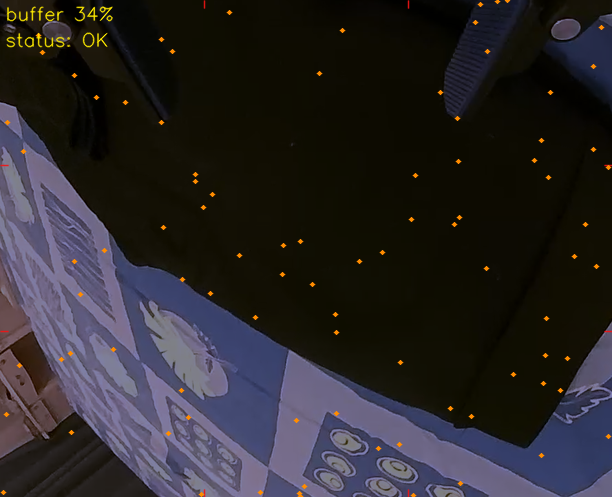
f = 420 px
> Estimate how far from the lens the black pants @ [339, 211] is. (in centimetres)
The black pants @ [339, 211] sits about 18.2 centimetres away.
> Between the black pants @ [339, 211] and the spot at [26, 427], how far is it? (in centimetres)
Roughly 340.7 centimetres.
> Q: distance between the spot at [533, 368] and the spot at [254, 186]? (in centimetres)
Best guess: 15.5 centimetres.
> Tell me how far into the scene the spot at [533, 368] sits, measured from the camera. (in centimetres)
That's 15.3 centimetres.
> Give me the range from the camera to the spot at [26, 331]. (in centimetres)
The depth is 203.1 centimetres.
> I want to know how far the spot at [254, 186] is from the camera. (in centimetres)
The depth is 20.6 centimetres.
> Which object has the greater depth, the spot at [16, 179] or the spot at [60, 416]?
Farther: the spot at [60, 416]
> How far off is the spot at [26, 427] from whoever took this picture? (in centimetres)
It's 246.2 centimetres away.
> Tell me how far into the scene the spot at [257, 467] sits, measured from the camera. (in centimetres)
About 46.8 centimetres from the camera.
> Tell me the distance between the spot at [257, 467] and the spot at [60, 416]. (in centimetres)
Somewhere around 294.1 centimetres.
